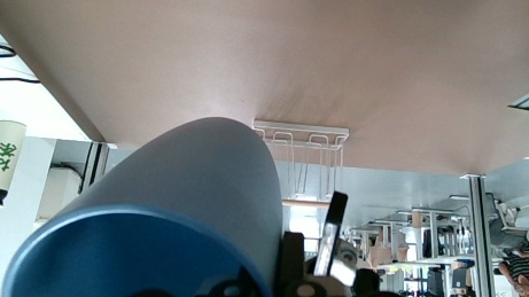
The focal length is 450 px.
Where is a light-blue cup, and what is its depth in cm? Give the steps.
Location: (186, 213)
Edges: (40, 228), (278, 245)
Size in the image = sqrt((278 - 40)**2 + (245 - 228)**2) = 239 px
Actual size ~ 6.9 cm
Distance from the camera = focal length * actual size / size in the image = 450 * 6.9 / 239 = 13.0 cm
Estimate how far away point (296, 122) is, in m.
1.04
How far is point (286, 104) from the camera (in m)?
0.94
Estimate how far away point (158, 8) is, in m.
0.62
